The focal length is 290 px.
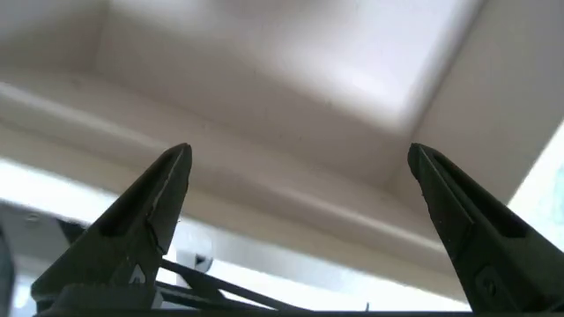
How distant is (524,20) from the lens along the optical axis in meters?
0.215

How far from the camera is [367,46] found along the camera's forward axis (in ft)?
0.943

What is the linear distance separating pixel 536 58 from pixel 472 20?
0.097m

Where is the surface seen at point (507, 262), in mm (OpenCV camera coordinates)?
(58, 27, 73)

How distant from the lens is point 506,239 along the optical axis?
7.8 cm

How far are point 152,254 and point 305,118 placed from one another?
0.233 m

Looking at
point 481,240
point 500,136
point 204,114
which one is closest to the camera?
point 481,240

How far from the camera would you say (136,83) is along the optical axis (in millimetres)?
273

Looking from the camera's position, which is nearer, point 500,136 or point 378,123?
point 500,136

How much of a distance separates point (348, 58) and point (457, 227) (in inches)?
9.08

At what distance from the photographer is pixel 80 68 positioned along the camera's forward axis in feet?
0.819

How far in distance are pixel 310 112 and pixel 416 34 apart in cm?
13.0

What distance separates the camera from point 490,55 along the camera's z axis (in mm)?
238

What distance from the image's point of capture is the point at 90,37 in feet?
0.809

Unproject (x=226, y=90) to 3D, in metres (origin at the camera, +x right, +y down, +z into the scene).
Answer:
(-0.054, -0.066, 0.285)

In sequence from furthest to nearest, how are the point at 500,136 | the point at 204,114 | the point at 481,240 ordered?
1. the point at 204,114
2. the point at 500,136
3. the point at 481,240

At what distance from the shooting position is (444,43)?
0.944 feet

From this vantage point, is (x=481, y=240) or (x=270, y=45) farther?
(x=270, y=45)

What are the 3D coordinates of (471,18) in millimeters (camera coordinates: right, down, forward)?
(181, -131, 272)

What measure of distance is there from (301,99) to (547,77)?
187 mm

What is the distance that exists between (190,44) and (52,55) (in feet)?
0.349

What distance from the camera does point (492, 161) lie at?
0.675 feet
